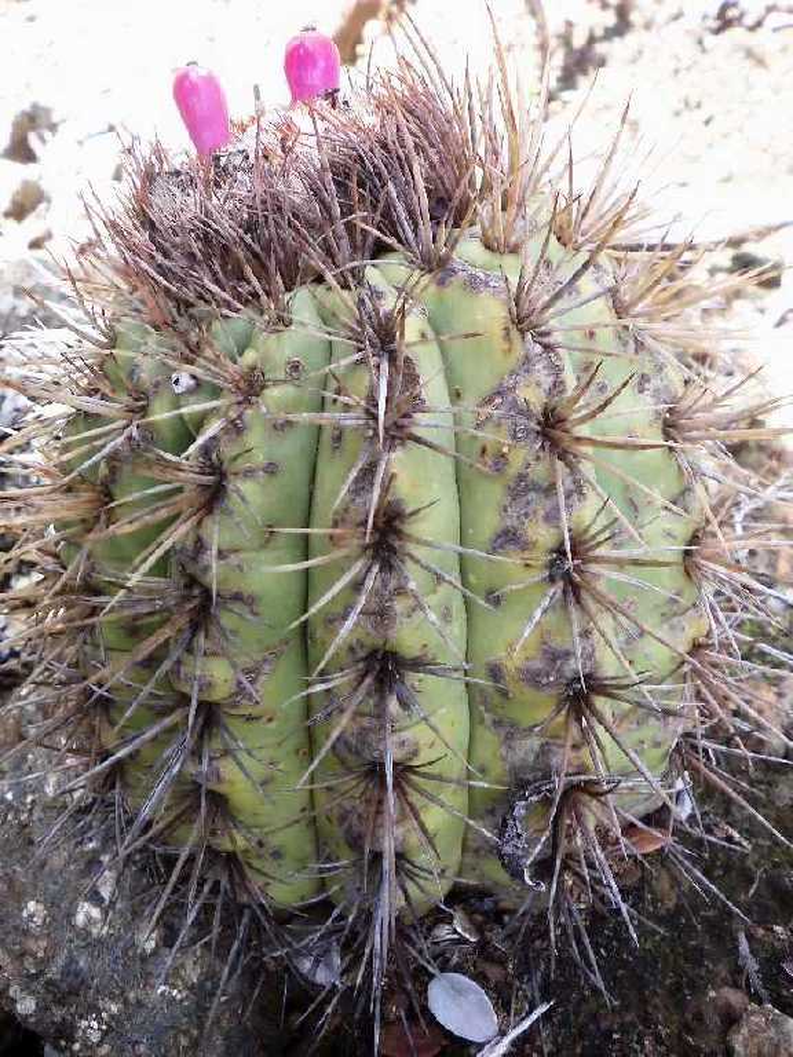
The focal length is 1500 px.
**Please check if the second pink flower bud near 311,66's width goes beyond 3cm.**
No.

**What does the pink flower bud near 203,108 measure across?**
1.0cm.

**I'd like the distance from the camera to the second pink flower bud near 311,66.**
33.2cm.

**What is the longest dimension of the dried leaf near 461,1008?**
1.8cm.

**How wide is the dried leaf near 461,1008, for grasping purposes?**
1.1cm.

**At what distance from the camera does the pink flower bud near 203,108 appear?**
32.8cm.

**the depth at the dried leaf near 461,1008?**
32.6cm.

